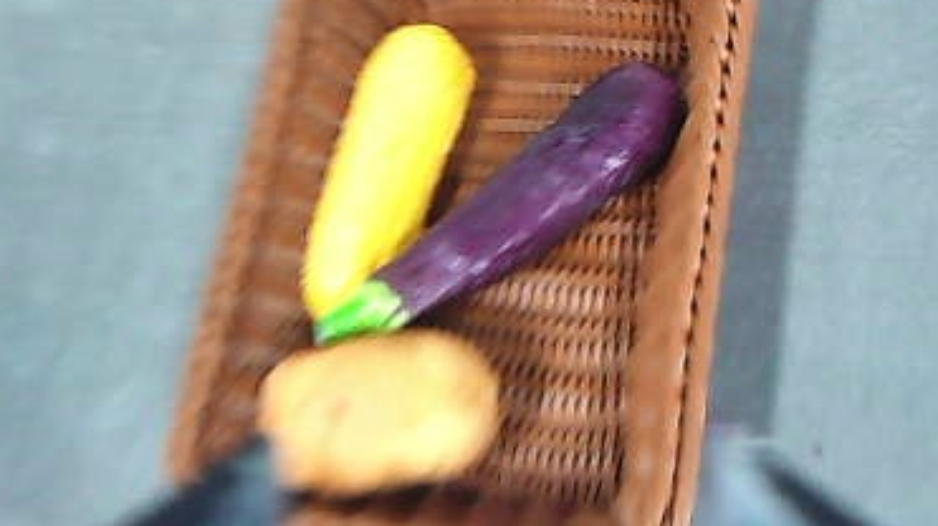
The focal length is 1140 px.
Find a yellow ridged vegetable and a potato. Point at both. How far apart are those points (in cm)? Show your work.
Yellow ridged vegetable: at (410, 94), depth ≈ 45.8 cm
Potato: at (377, 410), depth ≈ 40.0 cm
Gap across the image ≈ 11.9 cm
Depth gap = 45.8 - 40.0 = 5.8 cm
Distance = √(gap across the image² + depth gap²) = √(11.9² + 5.8²) = 13.2 cm
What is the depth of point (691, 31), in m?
0.48
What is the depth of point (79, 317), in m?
0.52
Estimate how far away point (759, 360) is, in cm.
44.9
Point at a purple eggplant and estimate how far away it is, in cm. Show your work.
Location: (613, 132)
Opposite edges: (393, 327), (675, 81)
Size in the image = √((675 - 393)² + (327 - 81)²) = 374 px
True size ≈ 14.5 cm
Distance from the camera = focal length × true size / size in the image = 1140 × 14.5 / 374 = 44.2 cm
